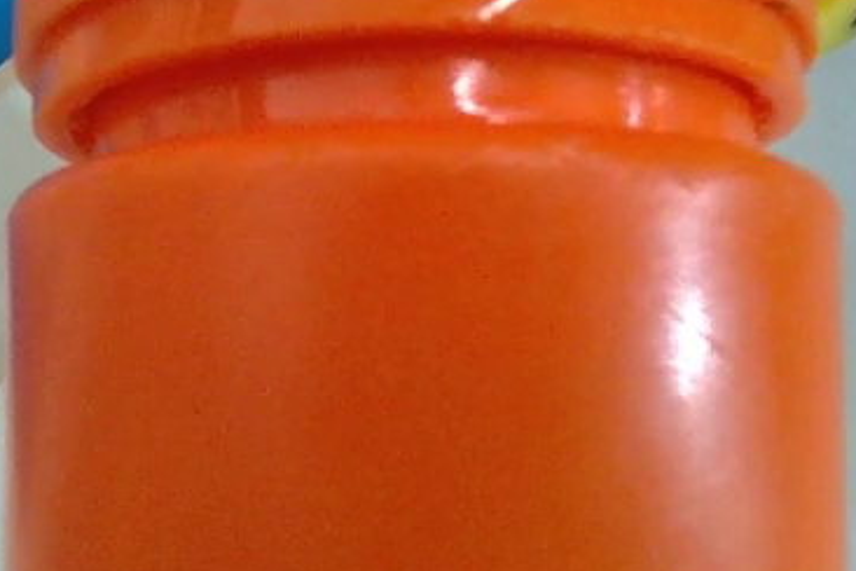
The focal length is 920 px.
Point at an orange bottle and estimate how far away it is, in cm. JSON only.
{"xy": [429, 408], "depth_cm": 4.9}
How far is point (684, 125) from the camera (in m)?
0.056
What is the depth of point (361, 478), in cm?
4.9
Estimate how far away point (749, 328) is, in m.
0.054
